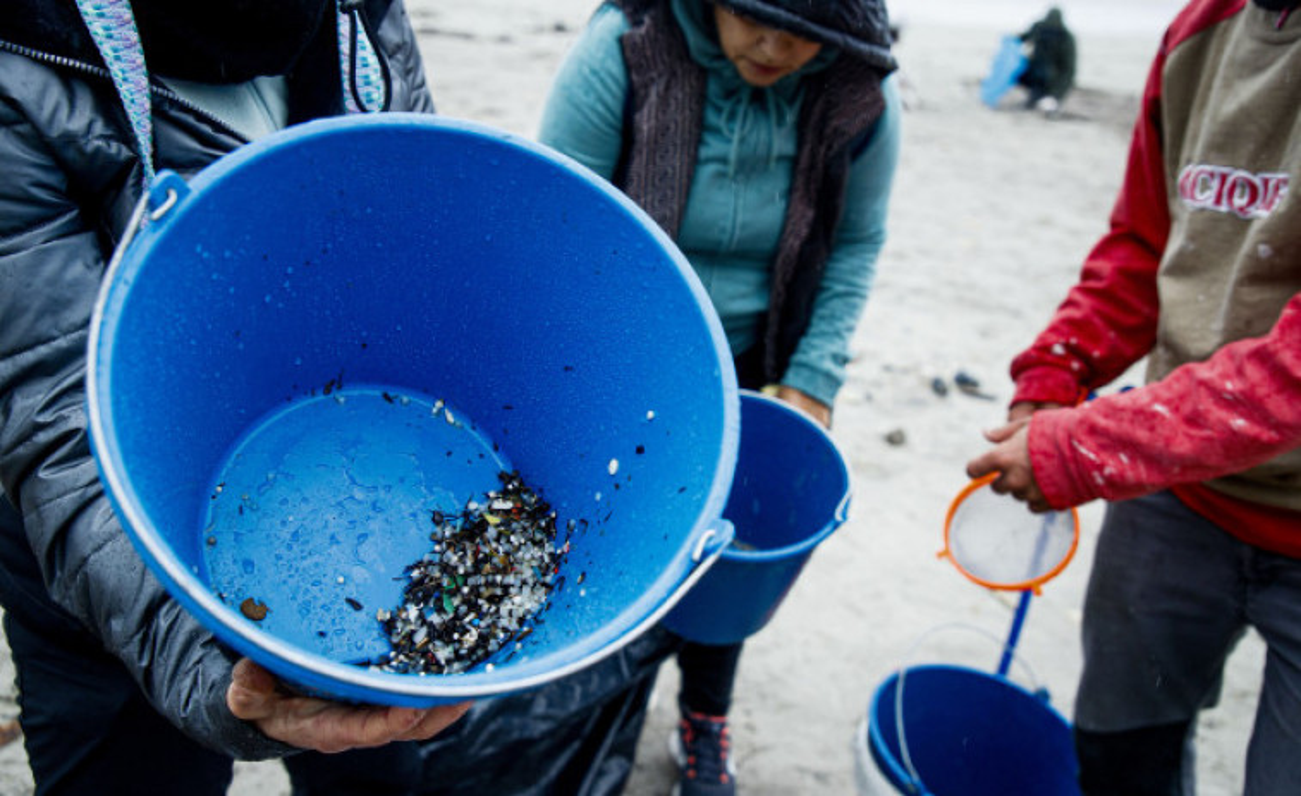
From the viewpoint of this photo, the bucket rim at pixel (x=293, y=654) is 434 mm away.
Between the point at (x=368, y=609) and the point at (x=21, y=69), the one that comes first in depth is the point at (x=21, y=69).
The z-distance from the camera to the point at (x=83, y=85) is 536 mm.
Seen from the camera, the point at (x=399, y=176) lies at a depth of 609 mm.
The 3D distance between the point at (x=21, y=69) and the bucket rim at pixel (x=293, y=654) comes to 317 mm.
